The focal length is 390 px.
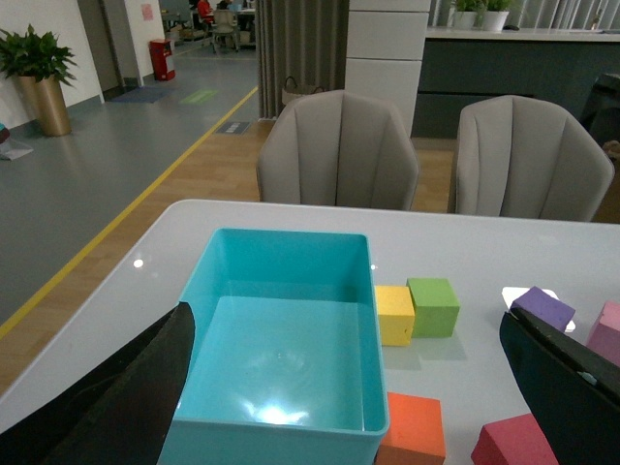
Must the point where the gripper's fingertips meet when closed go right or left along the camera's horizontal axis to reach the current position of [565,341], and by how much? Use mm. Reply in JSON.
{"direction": "right", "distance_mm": 46}

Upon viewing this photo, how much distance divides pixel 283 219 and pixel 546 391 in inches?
33.54

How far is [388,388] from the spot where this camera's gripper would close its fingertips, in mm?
432

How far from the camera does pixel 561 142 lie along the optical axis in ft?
3.175

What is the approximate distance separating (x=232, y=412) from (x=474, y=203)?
79.0 cm

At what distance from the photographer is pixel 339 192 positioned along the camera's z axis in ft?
3.339

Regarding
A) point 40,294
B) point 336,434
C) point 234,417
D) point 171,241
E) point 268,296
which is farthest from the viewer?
point 40,294

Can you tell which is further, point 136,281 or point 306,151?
point 306,151

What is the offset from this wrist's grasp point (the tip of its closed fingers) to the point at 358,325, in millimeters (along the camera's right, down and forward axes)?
(64, 107, 471)

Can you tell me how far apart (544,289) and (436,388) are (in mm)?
323

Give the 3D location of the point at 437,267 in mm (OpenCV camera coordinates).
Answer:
(239, 55, 721)

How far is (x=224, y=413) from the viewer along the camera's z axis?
18.00 inches

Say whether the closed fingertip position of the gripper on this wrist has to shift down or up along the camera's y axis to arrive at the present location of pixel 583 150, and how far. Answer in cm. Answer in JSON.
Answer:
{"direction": "up", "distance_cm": 23.9}

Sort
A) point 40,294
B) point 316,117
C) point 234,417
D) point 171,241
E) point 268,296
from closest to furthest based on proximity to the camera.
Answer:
point 234,417 < point 268,296 < point 171,241 < point 316,117 < point 40,294

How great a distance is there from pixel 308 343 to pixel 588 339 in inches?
15.29

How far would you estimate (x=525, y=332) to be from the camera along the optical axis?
0.296ft

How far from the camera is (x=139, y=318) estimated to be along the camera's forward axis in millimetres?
596

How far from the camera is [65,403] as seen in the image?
0.214 feet

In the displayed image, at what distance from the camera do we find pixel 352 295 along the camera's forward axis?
634 millimetres

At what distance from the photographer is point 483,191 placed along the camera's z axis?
0.989 meters

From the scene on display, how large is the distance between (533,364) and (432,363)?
472 mm

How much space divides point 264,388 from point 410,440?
0.195 m

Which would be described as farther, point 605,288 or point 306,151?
point 306,151

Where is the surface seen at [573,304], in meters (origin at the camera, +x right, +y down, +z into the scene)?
(0.432, 0.109, 0.628)

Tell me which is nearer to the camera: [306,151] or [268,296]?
[268,296]

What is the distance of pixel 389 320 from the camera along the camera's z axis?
516 millimetres

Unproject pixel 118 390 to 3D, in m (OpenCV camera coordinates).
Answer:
(-0.034, 0.027, 0.068)
